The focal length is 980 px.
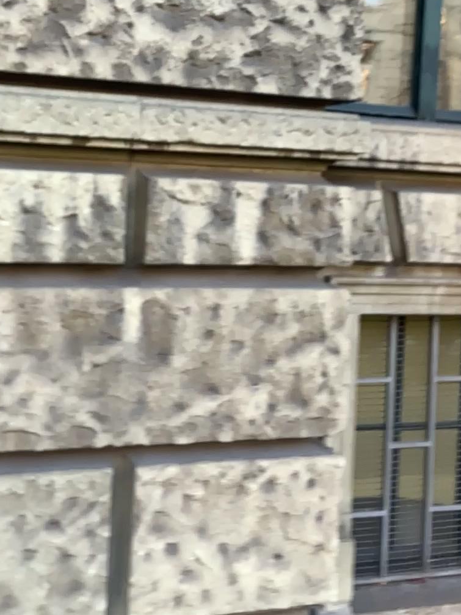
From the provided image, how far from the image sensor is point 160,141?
2725 millimetres

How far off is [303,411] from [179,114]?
96 cm

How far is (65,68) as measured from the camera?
2.64 metres

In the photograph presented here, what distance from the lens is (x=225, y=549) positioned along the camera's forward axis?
2.97 metres

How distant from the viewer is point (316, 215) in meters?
2.96

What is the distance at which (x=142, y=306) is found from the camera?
9.16 feet

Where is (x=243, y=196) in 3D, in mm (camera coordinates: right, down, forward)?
(37, -321, 2847)

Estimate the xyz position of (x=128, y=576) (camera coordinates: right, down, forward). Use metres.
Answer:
(-0.28, 0.75, 2.91)

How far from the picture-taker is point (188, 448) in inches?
114

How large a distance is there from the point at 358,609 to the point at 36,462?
1.37 meters

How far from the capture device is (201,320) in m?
2.85

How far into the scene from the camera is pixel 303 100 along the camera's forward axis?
2917 millimetres

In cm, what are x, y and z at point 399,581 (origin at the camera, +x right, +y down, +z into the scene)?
(62, 99, 369)

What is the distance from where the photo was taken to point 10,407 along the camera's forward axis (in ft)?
9.03
